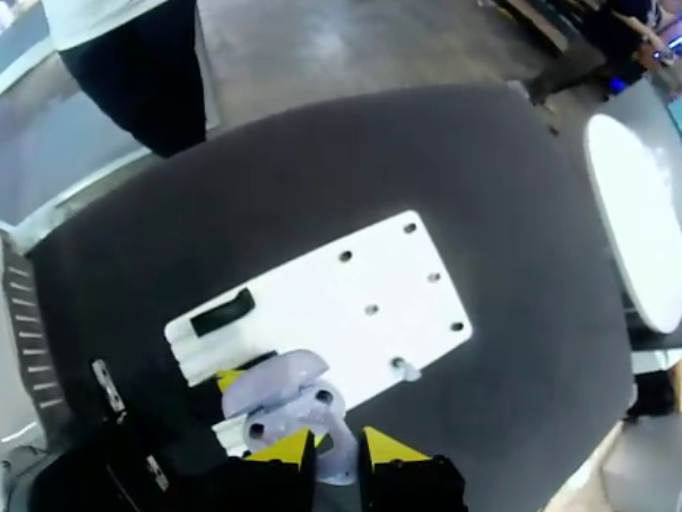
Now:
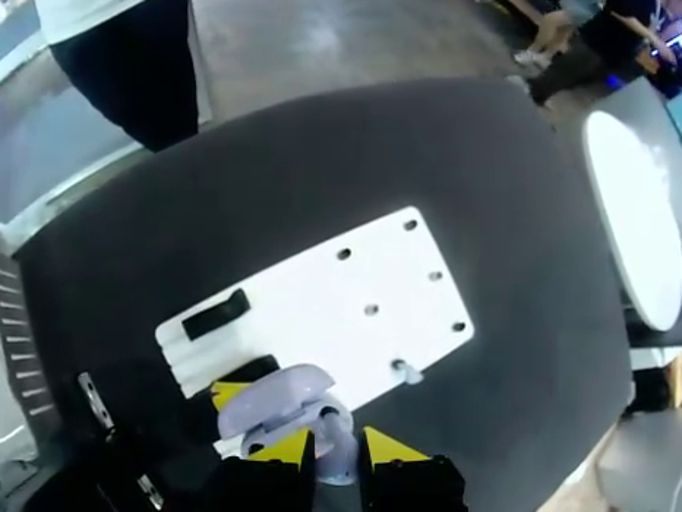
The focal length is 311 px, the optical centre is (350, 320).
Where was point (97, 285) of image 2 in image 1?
[108, 285]
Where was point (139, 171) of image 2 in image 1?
[149, 178]
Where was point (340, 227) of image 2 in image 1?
[342, 230]
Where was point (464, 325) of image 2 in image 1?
[462, 325]
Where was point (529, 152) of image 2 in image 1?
[528, 156]
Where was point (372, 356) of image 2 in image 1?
[372, 353]
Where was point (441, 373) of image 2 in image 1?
[439, 372]
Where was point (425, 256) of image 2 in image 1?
[424, 258]
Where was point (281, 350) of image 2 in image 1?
[283, 344]
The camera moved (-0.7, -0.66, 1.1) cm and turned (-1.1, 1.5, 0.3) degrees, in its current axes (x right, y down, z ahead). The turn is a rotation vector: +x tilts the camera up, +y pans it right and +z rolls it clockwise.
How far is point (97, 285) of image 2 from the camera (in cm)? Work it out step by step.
Same point in image 1: (108, 285)
Lens distortion: too large to triangulate
Depth by eye ~ 24.0 cm
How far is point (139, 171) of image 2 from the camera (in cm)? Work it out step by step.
Same point in image 1: (149, 178)
Lens distortion: too large to triangulate
Depth by eye ~ 25.2 cm
